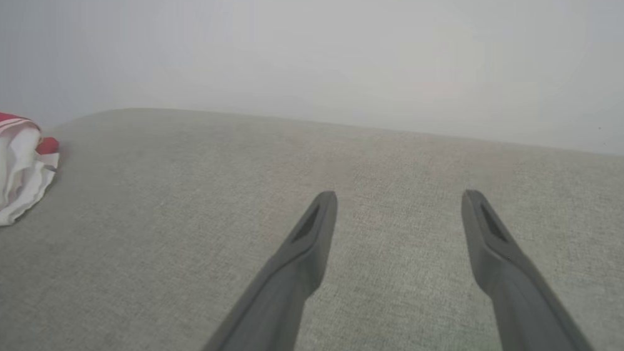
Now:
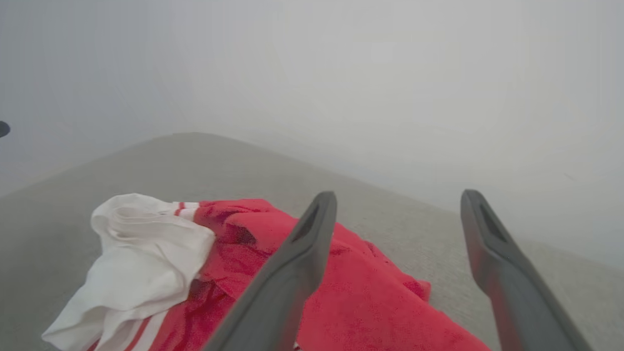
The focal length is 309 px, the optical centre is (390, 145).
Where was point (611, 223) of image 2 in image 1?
[592, 118]
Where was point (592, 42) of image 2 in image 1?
out of view
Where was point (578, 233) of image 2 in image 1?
[559, 136]
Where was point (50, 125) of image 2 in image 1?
out of view
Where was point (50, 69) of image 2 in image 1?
out of view
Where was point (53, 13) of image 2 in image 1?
out of view
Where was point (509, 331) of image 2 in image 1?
on the gripper
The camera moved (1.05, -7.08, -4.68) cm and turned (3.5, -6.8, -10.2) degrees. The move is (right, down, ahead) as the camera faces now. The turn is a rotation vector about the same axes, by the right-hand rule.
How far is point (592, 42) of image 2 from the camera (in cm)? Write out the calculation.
Same point in image 1: out of view, so can't triangulate
Estimated depth ~ 36.3 cm
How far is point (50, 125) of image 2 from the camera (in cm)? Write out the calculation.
Same point in image 1: out of view, so can't triangulate
Estimated depth ~ 76.5 cm
